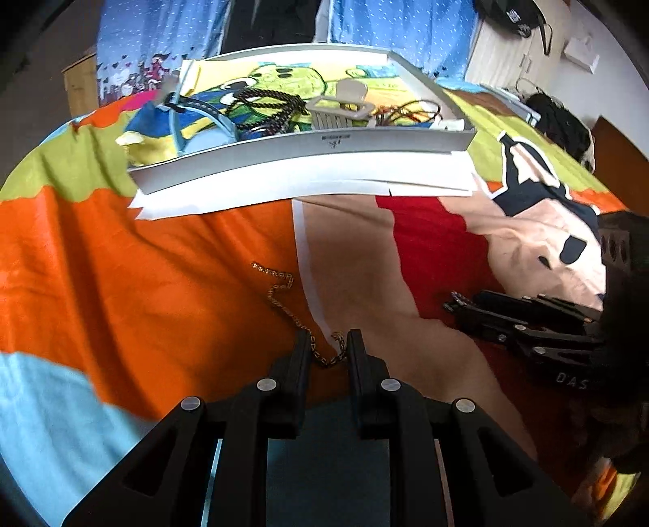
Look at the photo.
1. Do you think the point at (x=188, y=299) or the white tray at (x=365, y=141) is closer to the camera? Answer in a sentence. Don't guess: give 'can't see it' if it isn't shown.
The point at (x=188, y=299) sits closer.
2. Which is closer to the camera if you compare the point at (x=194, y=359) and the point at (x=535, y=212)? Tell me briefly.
The point at (x=194, y=359).
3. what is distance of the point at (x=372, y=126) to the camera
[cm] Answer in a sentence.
The point at (x=372, y=126) sits about 19.0 centimetres away.
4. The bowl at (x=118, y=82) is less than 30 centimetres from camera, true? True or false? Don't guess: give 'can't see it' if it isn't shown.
can't see it
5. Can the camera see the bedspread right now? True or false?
true
